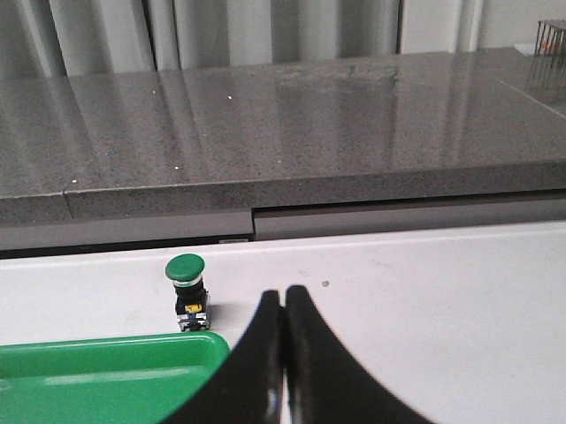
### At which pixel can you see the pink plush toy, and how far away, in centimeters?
pink plush toy not visible

### depth of pixel (x=206, y=402)
I need it in centimeters.
about 6.6cm

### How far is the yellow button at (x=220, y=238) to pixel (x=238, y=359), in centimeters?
not in frame

### From where the camera is, is pixel (x=516, y=352) the more distant one compared to pixel (x=309, y=42)? Return a boolean.
false

### Say which is more distant from the camera: the green button or pixel (x=473, y=175).
pixel (x=473, y=175)

